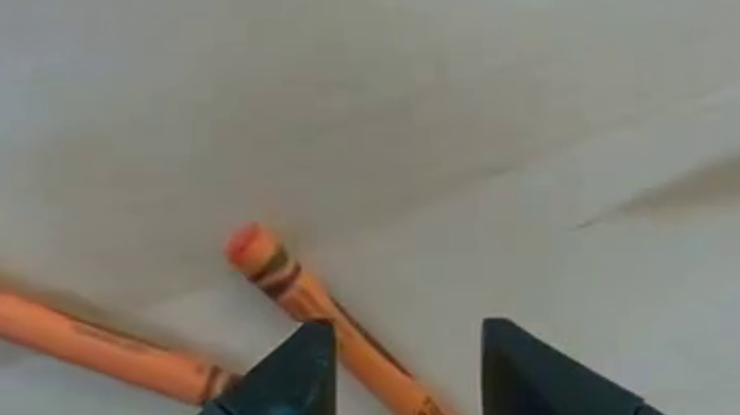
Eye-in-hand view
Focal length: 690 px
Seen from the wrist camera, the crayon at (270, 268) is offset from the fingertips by 26 mm left.
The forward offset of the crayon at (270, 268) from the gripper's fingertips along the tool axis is 25 mm.
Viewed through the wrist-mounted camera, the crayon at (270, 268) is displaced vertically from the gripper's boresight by 4 mm up.
